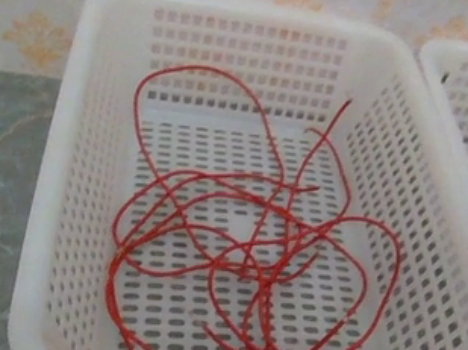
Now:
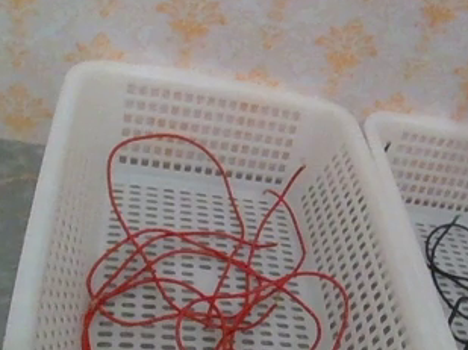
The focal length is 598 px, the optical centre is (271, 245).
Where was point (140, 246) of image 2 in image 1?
[170, 189]
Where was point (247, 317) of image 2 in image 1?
[286, 267]
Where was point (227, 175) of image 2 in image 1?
[266, 111]
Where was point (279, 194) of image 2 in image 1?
[322, 133]
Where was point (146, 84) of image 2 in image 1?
[175, 9]
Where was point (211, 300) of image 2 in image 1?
[246, 249]
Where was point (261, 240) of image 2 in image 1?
[302, 183]
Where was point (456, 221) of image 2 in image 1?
out of view
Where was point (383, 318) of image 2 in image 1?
[438, 272]
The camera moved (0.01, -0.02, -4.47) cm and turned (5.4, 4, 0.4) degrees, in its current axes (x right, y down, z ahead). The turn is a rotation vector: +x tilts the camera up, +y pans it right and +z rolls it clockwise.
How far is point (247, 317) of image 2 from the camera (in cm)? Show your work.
Match in image 1: (286, 267)
Lens distortion: small
Corrected for the turn = (286, 267) rotated by (-5.4, -4, -0.4) degrees = (245, 324)
Parallax in y = 324 − 317 = 7 px, too small to triangulate
Depth ≈ 49.2 cm
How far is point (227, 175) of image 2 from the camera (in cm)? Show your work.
Match in image 1: (266, 111)
Lens distortion: small
Corrected for the turn = (266, 111) rotated by (-5.4, -4, -0.4) degrees = (224, 169)
Parallax in y = 169 − 175 = -6 px, too small to triangulate
Depth ≈ 59.6 cm
